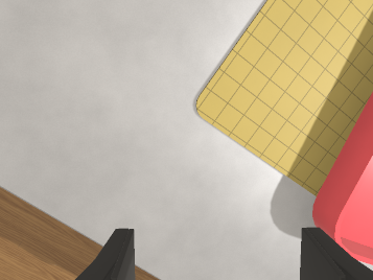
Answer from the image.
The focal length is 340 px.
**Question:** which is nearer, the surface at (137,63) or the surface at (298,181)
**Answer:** surface at (137,63)

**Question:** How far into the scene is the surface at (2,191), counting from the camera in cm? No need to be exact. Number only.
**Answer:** 87

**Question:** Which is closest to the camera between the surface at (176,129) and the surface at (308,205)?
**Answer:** surface at (176,129)

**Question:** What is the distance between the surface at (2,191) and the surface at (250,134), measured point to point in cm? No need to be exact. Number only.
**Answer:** 79

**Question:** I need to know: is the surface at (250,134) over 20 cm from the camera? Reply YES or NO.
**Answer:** YES

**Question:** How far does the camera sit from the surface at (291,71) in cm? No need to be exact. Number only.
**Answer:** 27

